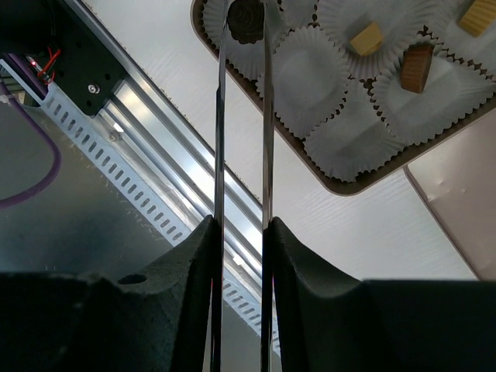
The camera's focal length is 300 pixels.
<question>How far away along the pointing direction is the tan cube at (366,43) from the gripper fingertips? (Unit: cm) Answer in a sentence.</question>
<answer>It's 13.4 centimeters.</answer>
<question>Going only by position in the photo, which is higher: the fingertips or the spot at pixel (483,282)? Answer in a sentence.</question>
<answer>The fingertips are higher in the photo.</answer>
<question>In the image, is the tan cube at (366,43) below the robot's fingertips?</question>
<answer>Nope.</answer>
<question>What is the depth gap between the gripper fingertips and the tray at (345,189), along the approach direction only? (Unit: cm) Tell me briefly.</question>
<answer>6.8 centimeters or so.</answer>
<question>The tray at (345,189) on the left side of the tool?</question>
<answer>nope</answer>
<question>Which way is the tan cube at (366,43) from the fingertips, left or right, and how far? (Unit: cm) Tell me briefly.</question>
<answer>Approximately 8.6 centimeters to the right.</answer>
